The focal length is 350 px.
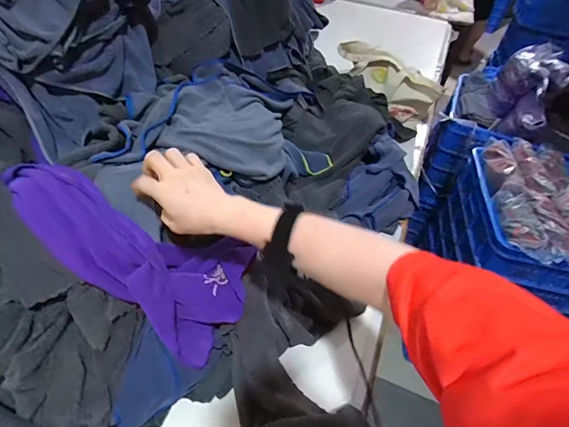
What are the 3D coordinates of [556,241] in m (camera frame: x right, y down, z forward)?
(0.605, 0.061, 0.786)

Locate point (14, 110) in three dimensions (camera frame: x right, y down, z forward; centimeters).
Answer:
(-46.7, -17.9, 61.1)

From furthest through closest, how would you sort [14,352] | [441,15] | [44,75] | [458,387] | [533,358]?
[441,15] > [44,75] > [14,352] > [458,387] > [533,358]

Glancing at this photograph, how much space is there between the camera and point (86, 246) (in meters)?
0.444

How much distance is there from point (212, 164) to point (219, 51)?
0.899ft

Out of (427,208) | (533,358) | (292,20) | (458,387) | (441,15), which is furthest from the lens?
(441,15)

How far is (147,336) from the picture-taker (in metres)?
0.480

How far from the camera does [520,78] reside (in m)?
1.142

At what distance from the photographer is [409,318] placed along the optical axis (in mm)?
283

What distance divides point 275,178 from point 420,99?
1.802 ft

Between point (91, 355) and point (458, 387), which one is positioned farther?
point (91, 355)

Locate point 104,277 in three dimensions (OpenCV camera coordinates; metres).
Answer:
(-0.224, 0.079, 0.440)

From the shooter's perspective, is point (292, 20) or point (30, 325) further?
point (292, 20)

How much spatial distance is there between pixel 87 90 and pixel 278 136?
34.1cm

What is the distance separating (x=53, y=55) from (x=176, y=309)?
433 mm

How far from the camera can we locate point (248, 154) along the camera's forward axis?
628 mm

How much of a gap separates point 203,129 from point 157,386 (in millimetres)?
405

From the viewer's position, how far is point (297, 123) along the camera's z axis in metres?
0.847

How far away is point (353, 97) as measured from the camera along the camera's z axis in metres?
0.963

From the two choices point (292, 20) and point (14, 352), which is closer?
point (14, 352)

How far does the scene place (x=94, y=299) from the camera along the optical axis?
18.15 inches

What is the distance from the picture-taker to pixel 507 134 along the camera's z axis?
110.8 centimetres

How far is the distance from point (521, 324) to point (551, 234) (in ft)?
2.382
